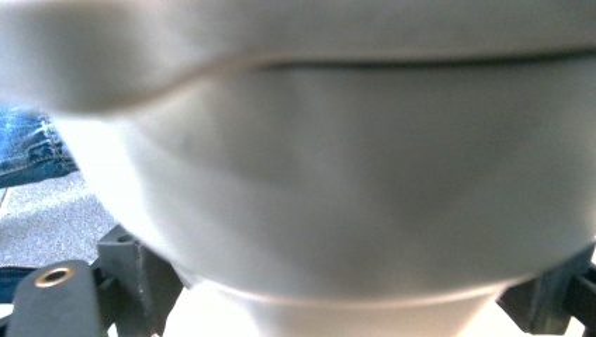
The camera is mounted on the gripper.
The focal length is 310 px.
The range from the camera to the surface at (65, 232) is 115.7 cm.
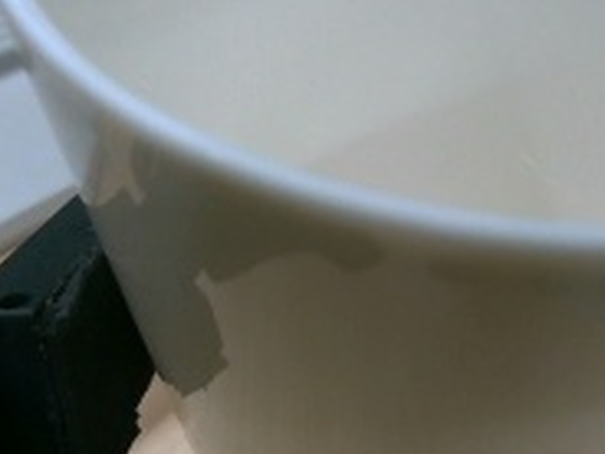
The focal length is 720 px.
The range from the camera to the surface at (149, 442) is 21.3 cm.
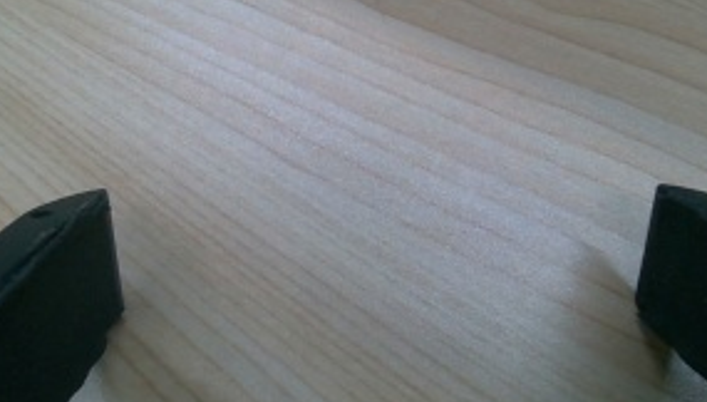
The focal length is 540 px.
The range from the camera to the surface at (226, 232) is 10.3 cm.
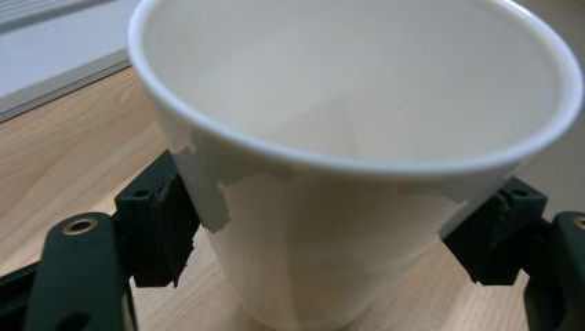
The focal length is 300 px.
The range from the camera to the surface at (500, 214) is 7.2 cm.
